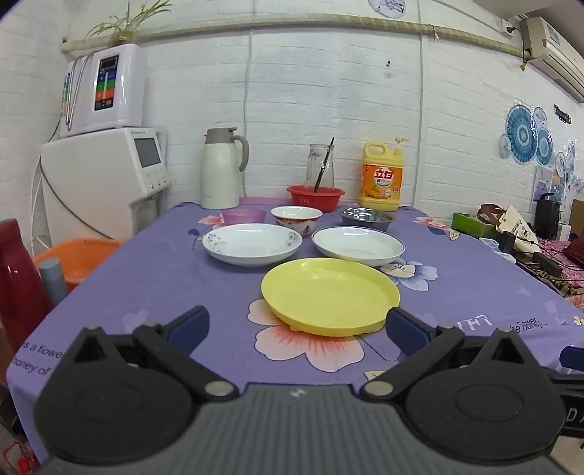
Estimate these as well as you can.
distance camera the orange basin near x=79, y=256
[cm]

Estimated at 66.2 cm.

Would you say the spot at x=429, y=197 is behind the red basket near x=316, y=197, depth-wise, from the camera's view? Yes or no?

Yes

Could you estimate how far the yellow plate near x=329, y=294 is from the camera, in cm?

Maybe 36.4 cm.

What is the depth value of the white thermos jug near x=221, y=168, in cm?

78.2 cm or so.

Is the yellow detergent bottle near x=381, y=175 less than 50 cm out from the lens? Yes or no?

No

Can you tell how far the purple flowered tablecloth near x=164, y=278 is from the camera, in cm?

That's 37.7 cm.

